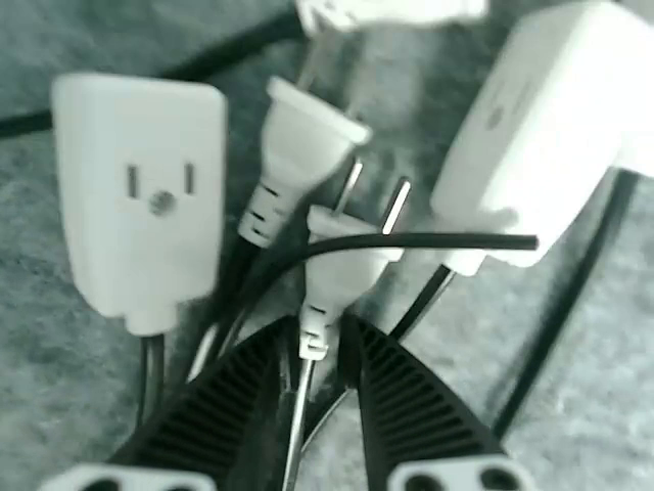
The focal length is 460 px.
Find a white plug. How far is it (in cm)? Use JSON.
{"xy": [141, 140], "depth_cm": 9.4}
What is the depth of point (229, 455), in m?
0.083
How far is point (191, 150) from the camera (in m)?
0.102
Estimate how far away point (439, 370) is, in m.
0.126
